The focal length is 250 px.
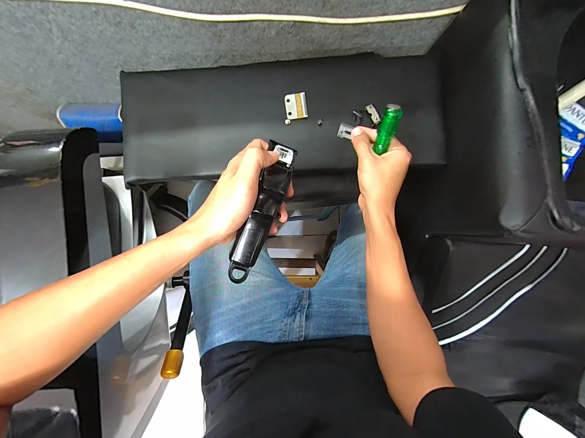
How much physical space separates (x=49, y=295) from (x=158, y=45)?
1.730ft

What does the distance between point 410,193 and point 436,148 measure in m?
0.148

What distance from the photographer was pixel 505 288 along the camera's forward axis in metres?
0.528

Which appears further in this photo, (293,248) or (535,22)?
(293,248)

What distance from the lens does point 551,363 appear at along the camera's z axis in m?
0.596

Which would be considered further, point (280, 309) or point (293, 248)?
point (293, 248)

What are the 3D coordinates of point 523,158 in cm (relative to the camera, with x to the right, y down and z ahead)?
(32.5, -8.5, 35.2)

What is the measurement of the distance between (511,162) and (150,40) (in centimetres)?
68.3

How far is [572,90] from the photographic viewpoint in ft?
1.583

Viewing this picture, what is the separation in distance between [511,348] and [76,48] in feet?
3.939

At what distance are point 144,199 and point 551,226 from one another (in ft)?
2.616

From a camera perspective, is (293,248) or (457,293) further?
(293,248)

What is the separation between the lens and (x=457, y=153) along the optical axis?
0.454 meters

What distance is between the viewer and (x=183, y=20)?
1.530ft

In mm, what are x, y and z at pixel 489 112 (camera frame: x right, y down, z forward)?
(305, -165, 388)

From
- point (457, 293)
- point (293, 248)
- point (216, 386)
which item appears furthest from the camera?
point (293, 248)

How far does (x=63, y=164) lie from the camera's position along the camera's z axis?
0.282 metres

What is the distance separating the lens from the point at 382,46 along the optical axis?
54.0 centimetres

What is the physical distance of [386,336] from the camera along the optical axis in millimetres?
376

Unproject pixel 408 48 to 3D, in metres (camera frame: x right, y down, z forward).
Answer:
(0.251, -0.371, 0.543)

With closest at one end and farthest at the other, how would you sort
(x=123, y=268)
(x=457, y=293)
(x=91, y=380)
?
(x=123, y=268) < (x=91, y=380) < (x=457, y=293)

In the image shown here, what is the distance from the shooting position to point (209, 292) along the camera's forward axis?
0.491 meters

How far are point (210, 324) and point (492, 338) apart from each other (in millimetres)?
659
